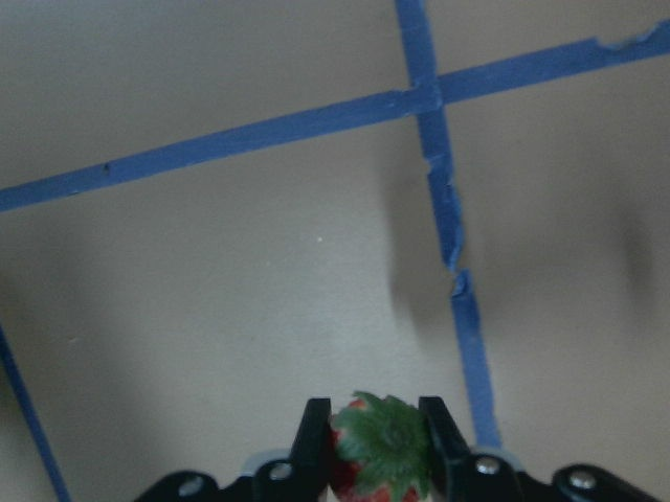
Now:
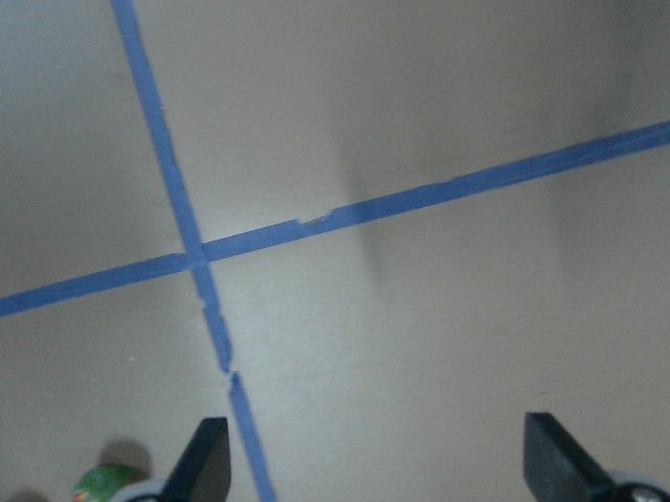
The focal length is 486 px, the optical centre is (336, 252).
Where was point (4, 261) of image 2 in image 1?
[163, 100]
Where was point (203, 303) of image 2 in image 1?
[429, 167]
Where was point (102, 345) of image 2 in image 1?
[279, 220]
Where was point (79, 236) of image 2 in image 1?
[263, 64]
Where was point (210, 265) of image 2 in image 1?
[446, 108]
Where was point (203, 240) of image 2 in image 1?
[440, 70]
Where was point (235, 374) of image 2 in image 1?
[463, 275]
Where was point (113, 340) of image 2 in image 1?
[295, 214]
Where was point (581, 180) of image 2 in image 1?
out of view
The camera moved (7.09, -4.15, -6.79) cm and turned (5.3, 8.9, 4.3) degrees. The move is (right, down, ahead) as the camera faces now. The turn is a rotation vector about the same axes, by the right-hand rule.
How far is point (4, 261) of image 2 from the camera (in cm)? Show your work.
Same point in image 1: (163, 100)
Lens distortion: small
Corrected for the turn = (163, 100) rotated by (-5.3, -8.9, -4.3) degrees = (68, 156)
Shift in y = 156 - 261 = -105 px
Pixels from centre = 156 - 252 = -96 px
Depth = (focal length * move down - pixels from centre * move ahead) / shift = (486 * (-4.15) - (-96) * (-6.79)) / (-105) = (-2016.9 - 651.84) / (-105) = -2668.74 / (-105) = 25.4 cm
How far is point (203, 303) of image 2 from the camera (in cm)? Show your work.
Same point in image 1: (429, 167)
Lens distortion: small
Corrected for the turn = (429, 167) rotated by (-5.3, -8.9, -4.3) degrees = (347, 210)
Shift in x = 347 - 203 = 144 px
Pixels from centre = 347 - 336 = 11 px
Depth = (focal length * move right - pixels from centre * move ahead) / shift = (486 * 7.09 - 11 * (-6.79)) / 144 = (3445.74 - (-74.69)) / 144 = 3520.43 / 144 = 24.4 cm
